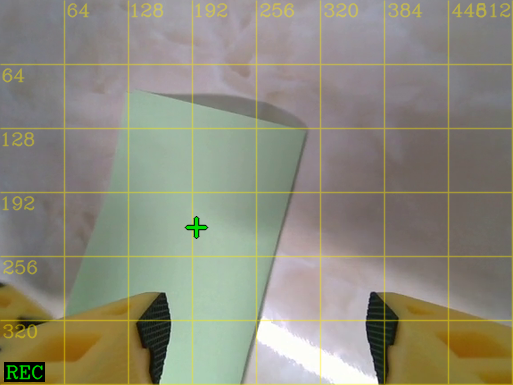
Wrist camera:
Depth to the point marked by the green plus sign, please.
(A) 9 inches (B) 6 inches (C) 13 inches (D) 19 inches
(B)
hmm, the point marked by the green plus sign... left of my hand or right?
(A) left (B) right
(A)
